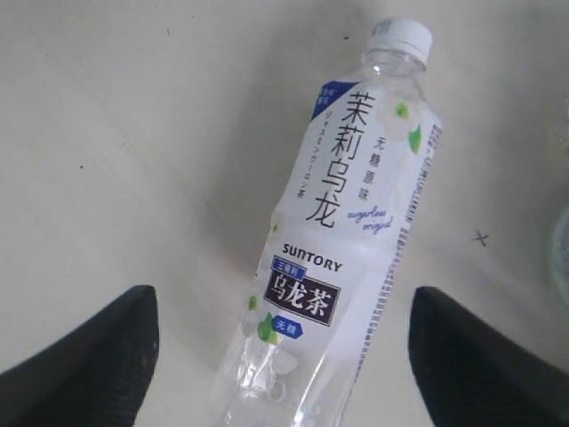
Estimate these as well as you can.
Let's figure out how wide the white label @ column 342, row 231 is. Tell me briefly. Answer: Around 5.9 centimetres across.
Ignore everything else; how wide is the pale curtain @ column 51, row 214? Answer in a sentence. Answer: I'd need a view that shows the pale curtain, and this one doesn't.
